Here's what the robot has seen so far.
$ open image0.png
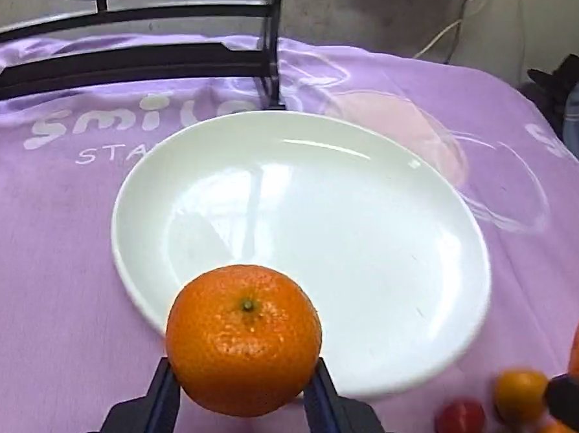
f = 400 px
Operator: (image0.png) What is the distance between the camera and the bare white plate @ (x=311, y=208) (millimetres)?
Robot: 299 mm.
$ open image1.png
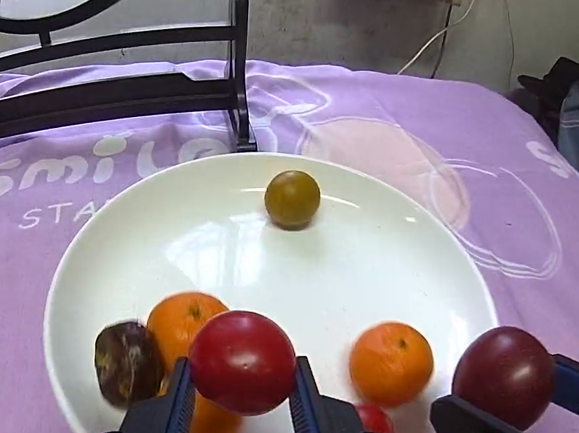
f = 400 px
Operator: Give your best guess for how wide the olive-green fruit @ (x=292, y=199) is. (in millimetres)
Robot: 39 mm.
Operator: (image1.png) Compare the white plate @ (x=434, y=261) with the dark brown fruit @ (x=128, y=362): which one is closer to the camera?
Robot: The dark brown fruit.
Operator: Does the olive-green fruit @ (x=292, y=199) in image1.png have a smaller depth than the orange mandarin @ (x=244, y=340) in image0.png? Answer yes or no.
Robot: No.
